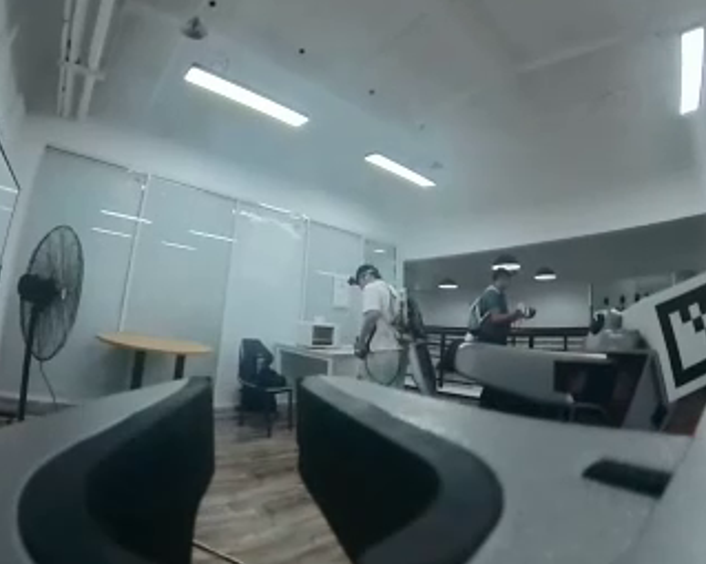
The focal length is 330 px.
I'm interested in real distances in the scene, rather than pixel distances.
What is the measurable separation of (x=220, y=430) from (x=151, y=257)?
6.268ft

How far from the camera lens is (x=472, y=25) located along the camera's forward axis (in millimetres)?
2942

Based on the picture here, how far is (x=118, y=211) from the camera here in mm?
2858

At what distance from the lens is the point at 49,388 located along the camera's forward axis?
224.9 centimetres

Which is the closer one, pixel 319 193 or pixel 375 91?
pixel 375 91

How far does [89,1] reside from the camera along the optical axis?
1151 millimetres

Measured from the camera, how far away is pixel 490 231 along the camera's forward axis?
5.75 metres

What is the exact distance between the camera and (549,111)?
4508 millimetres

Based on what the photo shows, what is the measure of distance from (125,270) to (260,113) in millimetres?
2859

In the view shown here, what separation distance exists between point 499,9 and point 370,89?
184.3cm

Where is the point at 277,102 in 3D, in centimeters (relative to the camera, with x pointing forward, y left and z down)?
(272.8, 63.6, -165.2)

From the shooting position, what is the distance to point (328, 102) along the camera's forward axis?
13.818 ft

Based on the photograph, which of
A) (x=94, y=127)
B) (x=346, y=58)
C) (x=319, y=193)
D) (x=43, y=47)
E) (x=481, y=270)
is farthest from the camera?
(x=481, y=270)

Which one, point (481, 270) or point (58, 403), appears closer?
point (58, 403)

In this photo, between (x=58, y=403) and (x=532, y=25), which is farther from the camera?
(x=532, y=25)

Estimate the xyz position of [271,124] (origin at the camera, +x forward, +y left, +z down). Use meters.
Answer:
(4.324, 1.107, -2.256)

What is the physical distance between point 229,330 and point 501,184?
16.400ft

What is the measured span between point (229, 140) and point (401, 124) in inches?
105.09

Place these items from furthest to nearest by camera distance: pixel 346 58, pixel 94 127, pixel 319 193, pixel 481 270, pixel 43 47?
pixel 481 270
pixel 319 193
pixel 346 58
pixel 94 127
pixel 43 47

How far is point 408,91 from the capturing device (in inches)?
160.25

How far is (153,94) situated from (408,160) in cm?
412.6

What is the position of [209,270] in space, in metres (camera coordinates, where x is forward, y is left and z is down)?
(3.630, 1.652, -0.093)

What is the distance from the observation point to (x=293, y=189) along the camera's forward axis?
15.417 ft
